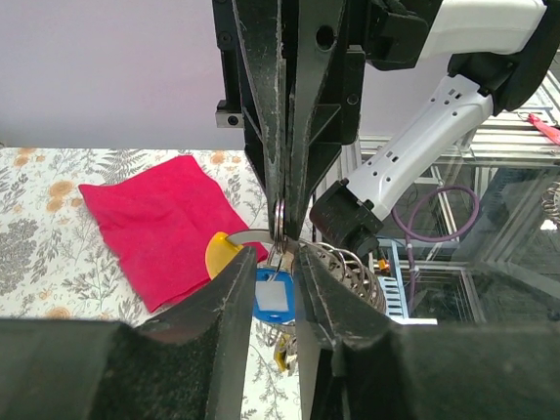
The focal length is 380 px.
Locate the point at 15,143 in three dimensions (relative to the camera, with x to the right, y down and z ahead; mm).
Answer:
(-604, -153, 859)

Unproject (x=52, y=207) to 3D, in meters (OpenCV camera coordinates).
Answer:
(-0.414, -0.004, 0.687)

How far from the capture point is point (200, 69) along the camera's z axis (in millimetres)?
709

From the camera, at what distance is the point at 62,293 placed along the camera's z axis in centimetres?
57.0

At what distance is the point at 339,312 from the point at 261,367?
0.450 metres

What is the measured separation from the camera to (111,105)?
0.775 m

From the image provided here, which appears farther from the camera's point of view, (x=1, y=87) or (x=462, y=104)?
(x=1, y=87)

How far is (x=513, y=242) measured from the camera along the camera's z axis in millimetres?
618

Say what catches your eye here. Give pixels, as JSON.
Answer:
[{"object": "thin silvery metal keyring", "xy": [278, 224]}]

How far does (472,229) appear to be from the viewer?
2.105 ft

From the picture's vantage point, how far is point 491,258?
599mm

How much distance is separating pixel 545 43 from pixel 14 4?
78.7 centimetres

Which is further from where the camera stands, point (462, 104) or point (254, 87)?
point (462, 104)

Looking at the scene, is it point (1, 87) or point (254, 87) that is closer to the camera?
point (254, 87)

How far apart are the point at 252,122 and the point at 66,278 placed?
536 millimetres

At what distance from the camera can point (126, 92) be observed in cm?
75.0

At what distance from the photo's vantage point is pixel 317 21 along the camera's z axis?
148 mm
